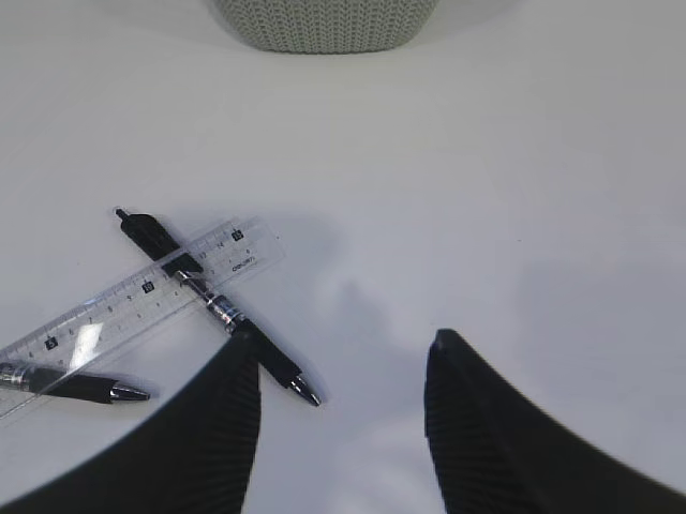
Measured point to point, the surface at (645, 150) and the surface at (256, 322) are 238mm apart.
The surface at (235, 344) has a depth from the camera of 108mm.
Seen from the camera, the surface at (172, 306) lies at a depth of 260mm.
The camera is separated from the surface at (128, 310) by 258mm.
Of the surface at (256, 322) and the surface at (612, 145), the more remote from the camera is the surface at (612, 145).
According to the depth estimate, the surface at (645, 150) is 303mm from the camera.
